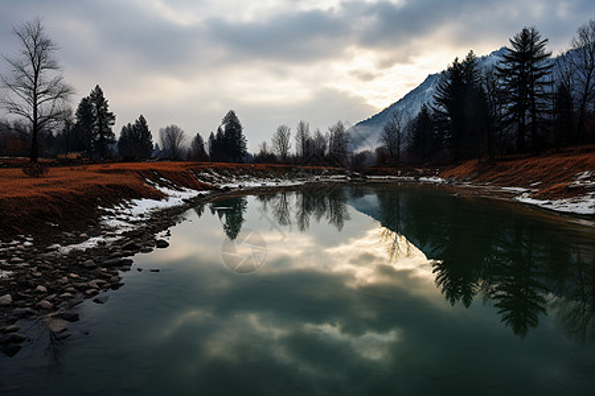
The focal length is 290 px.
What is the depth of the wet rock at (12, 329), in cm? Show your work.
Edges: (1, 330), (20, 327)
Real span ≈ 33.6 cm
Span in pixels = √((20 − 1)² + (330 − 327)²) = 19 px
Distance from the camera = focal length × real span / span in pixels = 290 × 33.6 / 19 = 512.8 cm
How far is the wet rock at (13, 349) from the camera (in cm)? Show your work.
Edges: (1, 348), (21, 348)
Real span ≈ 32.7 cm
Span in pixels = 21 − 1 = 20 px
Distance from the camera = focal length × real span / span in pixels = 290 × 32.7 / 20 = 474.1 cm
